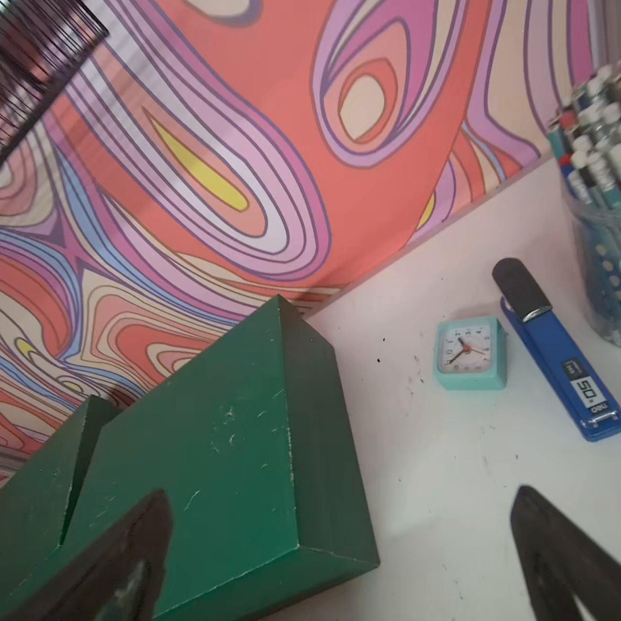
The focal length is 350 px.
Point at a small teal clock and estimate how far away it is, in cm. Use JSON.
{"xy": [470, 355], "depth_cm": 33.7}
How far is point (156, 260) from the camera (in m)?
0.50
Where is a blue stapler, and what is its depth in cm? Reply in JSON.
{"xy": [598, 415], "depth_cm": 25.4}
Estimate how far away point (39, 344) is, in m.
0.57
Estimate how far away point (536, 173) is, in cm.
44.9
